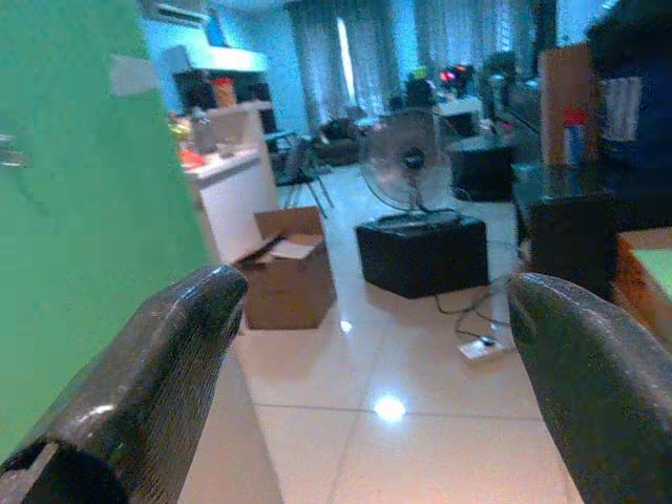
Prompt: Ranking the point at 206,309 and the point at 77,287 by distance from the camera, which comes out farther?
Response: point at 77,287

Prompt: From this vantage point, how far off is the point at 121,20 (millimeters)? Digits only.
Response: 495

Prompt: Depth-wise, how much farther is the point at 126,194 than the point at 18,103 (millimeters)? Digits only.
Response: 108

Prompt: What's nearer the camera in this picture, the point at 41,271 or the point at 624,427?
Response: point at 624,427

